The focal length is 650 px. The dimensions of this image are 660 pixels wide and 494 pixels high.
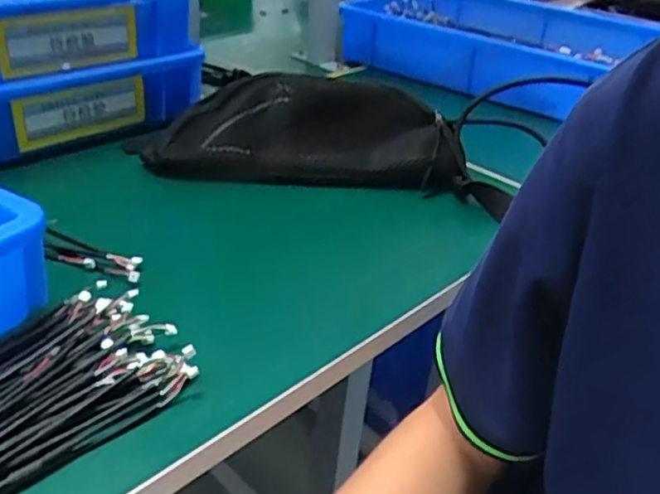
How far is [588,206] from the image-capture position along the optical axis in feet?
0.86

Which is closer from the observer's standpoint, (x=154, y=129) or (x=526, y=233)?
(x=526, y=233)

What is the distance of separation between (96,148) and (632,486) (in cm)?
53.5

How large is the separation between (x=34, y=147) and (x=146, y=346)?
11.30 inches

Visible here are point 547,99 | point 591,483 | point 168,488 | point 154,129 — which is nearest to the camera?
point 591,483

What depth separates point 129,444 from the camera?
0.34 metres

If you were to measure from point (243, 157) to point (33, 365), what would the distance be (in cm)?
29.8

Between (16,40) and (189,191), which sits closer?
(16,40)

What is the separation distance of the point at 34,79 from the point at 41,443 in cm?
32.5

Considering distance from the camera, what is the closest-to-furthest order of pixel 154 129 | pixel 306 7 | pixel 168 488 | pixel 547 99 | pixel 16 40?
pixel 168 488 < pixel 16 40 < pixel 547 99 < pixel 154 129 < pixel 306 7

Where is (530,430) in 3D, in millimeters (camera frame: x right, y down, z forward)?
(103, 94, 334)

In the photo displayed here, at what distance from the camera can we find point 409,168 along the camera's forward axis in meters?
0.59

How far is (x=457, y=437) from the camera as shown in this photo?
37.9 cm

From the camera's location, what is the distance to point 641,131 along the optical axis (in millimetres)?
246

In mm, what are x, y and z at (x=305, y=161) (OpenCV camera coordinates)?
(-22, -79, 596)

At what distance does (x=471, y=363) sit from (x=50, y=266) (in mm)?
316

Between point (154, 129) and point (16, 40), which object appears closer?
point (16, 40)

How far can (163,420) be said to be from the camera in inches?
13.93

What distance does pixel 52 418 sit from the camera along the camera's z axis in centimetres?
33.4

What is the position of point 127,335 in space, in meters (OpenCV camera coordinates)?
(-0.121, 0.053, 0.390)

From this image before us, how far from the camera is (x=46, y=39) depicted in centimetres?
49.3

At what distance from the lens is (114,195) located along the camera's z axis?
59.7cm

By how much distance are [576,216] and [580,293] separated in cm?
3.1
